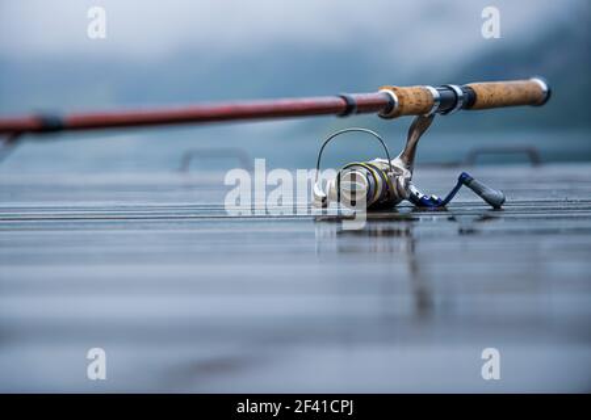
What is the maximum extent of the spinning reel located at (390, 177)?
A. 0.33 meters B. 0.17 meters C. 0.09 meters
B. 0.17 meters

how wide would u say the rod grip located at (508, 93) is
0.02 meters.

